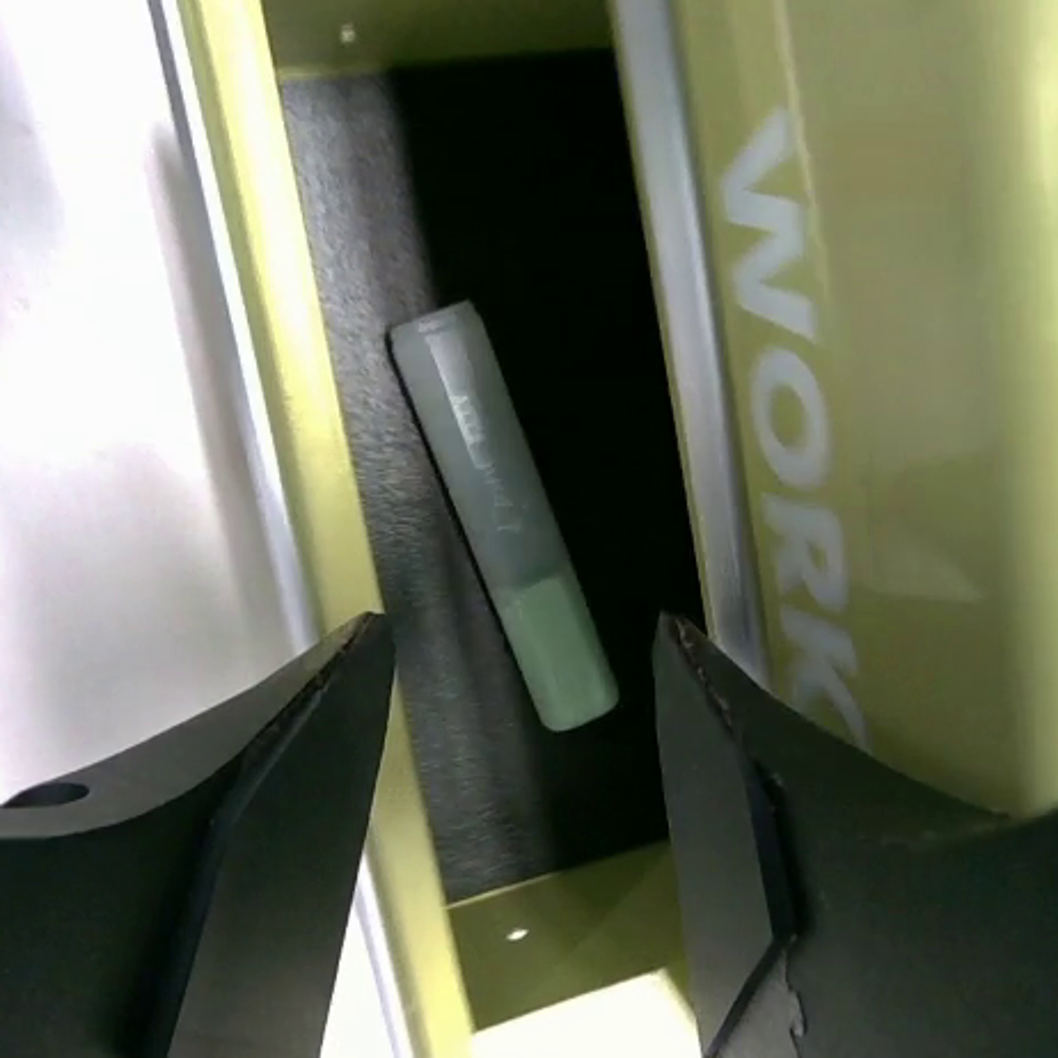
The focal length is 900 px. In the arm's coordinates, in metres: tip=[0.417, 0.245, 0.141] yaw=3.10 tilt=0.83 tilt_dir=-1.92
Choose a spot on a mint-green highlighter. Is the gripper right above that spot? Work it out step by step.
Mint-green highlighter: pixel (504, 514)
Where the gripper would land: (418, 559)
Gap right in the image ≈ 0.019 m
Gap up in the image ≈ 0.014 m
Image right, in the arm's axes = (cos(yaw), sin(yaw)) = (cos(3.10), sin(3.10)) = (-0.999, 0.042)
Image up, in the arm's axes = (-sin(yaw), cos(yaw)) = (-0.042, -0.999)
Move = gap right × image right + gap up × image up = 0.019 × (-0.999, 0.042) + 0.014 × (-0.042, -0.999) = (-0.020, -0.013) m
Target = tip + move = (0.417, 0.245) + (-0.020, -0.013) = (0.397, 0.232) m
Distance to move = √((-0.020)² + (-0.013)²) = 0.024 m
Lined up (within 0.02 m)? 0.024 ≥ 0.02, so no
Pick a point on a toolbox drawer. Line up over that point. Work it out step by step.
Toolbox drawer: pixel (582, 204)
Where the gripper would land: (418, 559)
Gap right in the image ≈ 0.042 m
Gap up in the image ≈ 0.095 m
Image right, in the arm's axes = (cos(yaw), sin(yaw)) = (cos(3.10), sin(3.10)) = (-0.999, 0.042)
Image up, in the arm's axes = (-sin(yaw), cos(yaw)) = (-0.042, -0.999)
Move = gap right × image right + gap up × image up = 0.042 × (-0.999, 0.042) + 0.095 × (-0.042, -0.999) = (-0.046, -0.093) m
Target = tip + move = (0.417, 0.245) + (-0.046, -0.093) = (0.371, 0.152) m
Distance to move = √((-0.046)² + (-0.093)²) = 0.104 m
Lined up before moving (within 0.02 m)? 0.104 ≥ 0.02, so no
